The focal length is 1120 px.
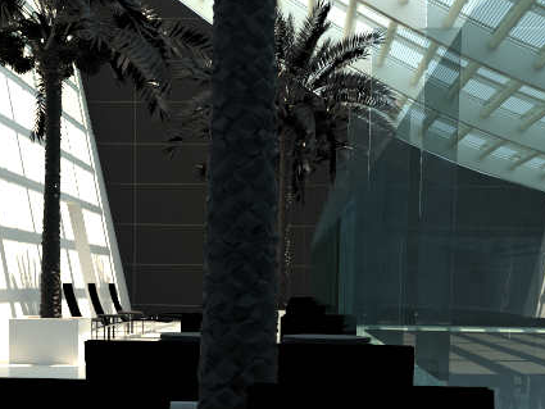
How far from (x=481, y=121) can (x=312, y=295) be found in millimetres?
25567

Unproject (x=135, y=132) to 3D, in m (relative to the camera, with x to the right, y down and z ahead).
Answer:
(-4.23, -2.15, 35.15)

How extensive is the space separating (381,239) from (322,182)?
2823 cm

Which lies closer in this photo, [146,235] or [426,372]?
[426,372]

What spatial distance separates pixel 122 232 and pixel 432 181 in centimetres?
3148

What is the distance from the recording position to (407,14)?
881 inches

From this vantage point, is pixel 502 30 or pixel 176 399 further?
pixel 176 399

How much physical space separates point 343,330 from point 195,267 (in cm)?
2460

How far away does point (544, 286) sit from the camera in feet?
12.6

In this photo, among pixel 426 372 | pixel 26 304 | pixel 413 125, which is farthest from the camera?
pixel 26 304

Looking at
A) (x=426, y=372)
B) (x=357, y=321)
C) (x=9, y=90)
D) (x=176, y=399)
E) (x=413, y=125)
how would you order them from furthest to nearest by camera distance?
1. (x=9, y=90)
2. (x=357, y=321)
3. (x=413, y=125)
4. (x=176, y=399)
5. (x=426, y=372)

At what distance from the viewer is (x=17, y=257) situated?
21.6 meters

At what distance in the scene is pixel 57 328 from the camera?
15.6 m

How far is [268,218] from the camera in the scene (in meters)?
4.38

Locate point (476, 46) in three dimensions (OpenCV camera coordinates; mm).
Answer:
(673, -508, 3898)

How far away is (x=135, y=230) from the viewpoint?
3492 centimetres

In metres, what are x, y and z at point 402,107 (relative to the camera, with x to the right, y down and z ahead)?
(0.75, -0.55, 6.75)

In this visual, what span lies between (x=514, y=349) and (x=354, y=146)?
19.2 ft

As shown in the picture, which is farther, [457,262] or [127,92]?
[127,92]

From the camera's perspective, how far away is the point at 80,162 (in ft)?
103

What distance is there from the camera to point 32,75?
90.3 feet

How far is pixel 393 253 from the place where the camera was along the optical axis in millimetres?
6686

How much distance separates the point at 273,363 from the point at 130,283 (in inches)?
1213
